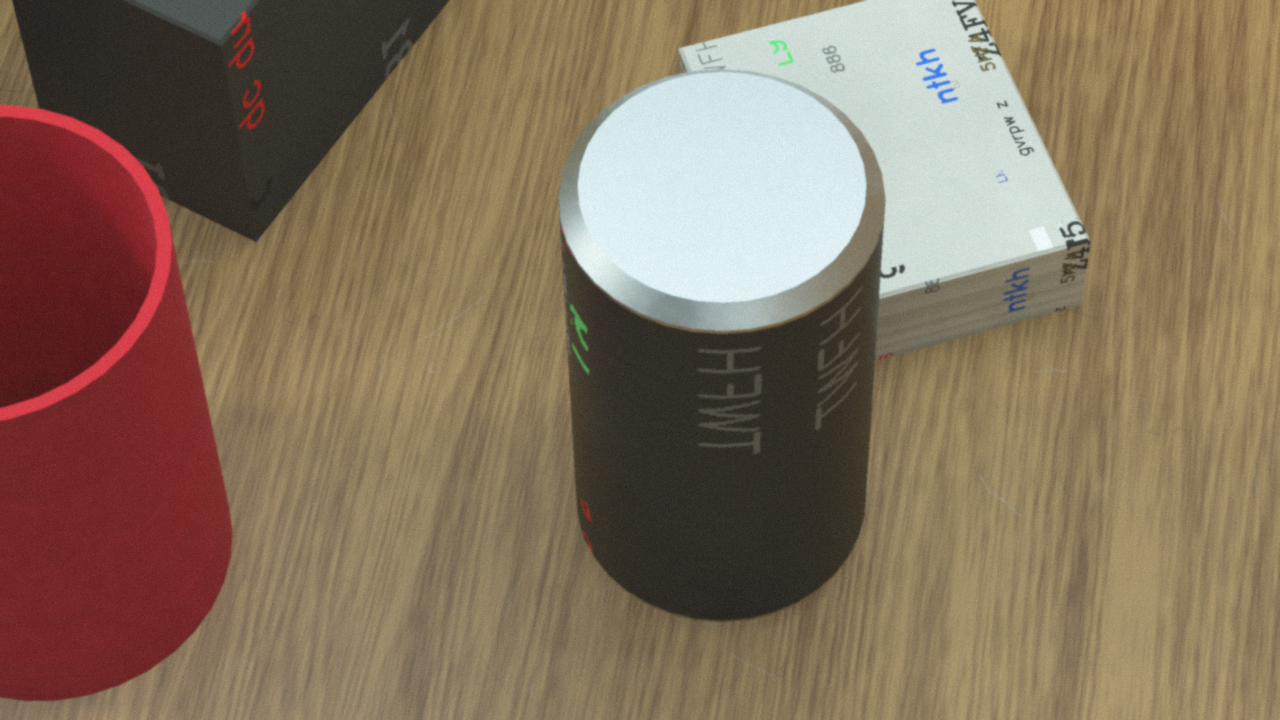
1. Estimate the can at column 721, row 339's real width, not how big it looks in the image.
roughly 6.4 cm
2. What distance separates the can at column 721, row 339 from the camera?
It's about 71.0 cm away.
